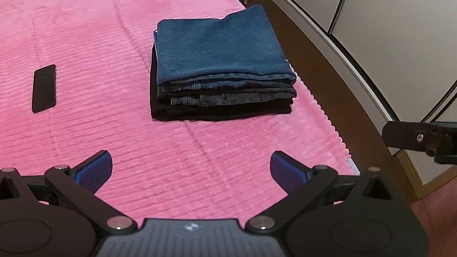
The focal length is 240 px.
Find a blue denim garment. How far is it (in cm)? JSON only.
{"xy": [238, 47], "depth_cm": 57.1}
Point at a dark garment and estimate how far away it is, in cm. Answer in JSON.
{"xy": [162, 110], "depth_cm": 54.8}
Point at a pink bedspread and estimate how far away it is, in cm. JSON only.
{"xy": [87, 16], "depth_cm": 79.6}
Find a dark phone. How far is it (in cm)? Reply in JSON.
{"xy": [44, 84], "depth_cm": 58.9}
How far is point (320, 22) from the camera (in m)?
1.295
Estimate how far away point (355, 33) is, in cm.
108.9
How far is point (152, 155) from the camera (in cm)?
51.9
